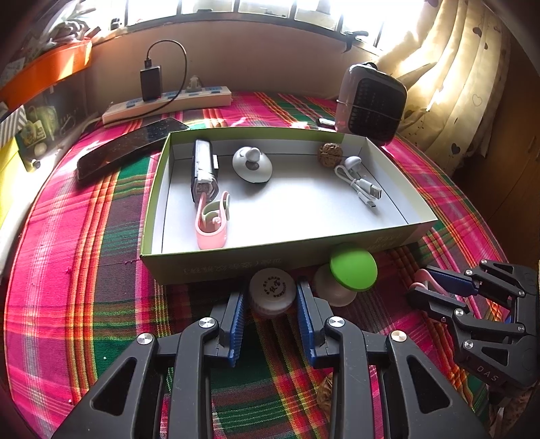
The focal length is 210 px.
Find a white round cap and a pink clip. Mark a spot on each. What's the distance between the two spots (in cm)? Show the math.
White round cap: at (272, 288), depth ≈ 11.0 cm
Pink clip: at (211, 221), depth ≈ 13.6 cm
Offset across the image ≈ 5.6 cm
Depth offset = 13.6 - 11.0 = 2.6 cm
Straight-line distance = √(offset across the image² + depth offset²) = √(5.6² + 2.6²) = 6.2 cm
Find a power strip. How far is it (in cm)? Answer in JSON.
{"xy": [211, 96], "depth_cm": 30.8}
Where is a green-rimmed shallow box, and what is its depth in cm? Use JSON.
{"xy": [286, 223], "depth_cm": 16.6}
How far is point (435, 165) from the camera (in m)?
0.353
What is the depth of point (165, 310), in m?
0.110
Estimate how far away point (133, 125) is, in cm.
26.7
